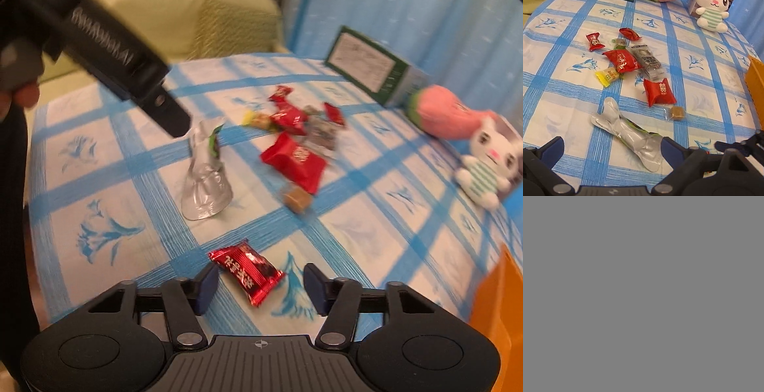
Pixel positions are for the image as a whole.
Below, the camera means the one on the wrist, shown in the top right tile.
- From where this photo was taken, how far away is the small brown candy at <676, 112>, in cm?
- around 27.7 centimeters
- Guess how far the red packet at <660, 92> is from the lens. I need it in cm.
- around 27.0 centimeters
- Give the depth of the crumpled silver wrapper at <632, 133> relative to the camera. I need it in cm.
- around 21.8 centimeters
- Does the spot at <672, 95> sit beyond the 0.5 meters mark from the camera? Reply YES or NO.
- NO
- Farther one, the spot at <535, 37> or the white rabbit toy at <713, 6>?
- the white rabbit toy at <713, 6>
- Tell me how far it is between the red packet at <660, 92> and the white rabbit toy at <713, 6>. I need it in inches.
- around 16.9 inches
